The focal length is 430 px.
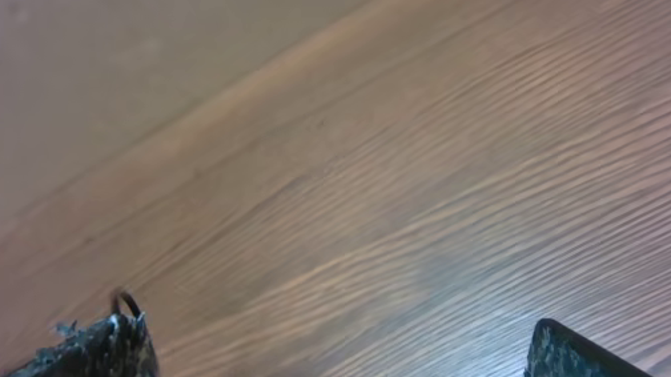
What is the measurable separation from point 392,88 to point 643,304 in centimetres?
31.9

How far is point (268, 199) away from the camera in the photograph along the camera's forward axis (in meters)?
0.478

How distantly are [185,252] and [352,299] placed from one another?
0.222 m

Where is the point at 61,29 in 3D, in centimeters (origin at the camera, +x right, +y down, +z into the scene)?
(-35.6, -20.6, 55.8)

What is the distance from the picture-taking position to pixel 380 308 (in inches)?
13.71

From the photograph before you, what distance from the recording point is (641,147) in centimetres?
32.7

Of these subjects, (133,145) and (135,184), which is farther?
(133,145)

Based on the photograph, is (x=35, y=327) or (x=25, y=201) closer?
(x=35, y=327)

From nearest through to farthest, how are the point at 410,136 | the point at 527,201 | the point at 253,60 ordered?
the point at 527,201
the point at 410,136
the point at 253,60

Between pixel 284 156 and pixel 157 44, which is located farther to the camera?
pixel 157 44

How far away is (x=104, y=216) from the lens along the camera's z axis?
1.990 feet

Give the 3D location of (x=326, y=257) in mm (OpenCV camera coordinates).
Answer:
(-8, 64, 400)

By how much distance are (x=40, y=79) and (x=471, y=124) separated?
575mm

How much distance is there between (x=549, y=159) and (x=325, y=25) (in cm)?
40.3

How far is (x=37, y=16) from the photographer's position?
541 mm

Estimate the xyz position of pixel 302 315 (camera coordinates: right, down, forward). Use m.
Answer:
(-0.028, 0.109, 0.376)

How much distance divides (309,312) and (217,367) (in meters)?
0.097

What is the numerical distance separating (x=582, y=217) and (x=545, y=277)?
55mm

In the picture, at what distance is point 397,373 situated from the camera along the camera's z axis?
12.35 inches

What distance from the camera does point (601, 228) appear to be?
30.7 centimetres

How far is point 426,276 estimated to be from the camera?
0.345 meters

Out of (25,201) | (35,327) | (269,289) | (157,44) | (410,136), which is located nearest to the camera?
(269,289)

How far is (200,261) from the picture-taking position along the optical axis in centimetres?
47.0
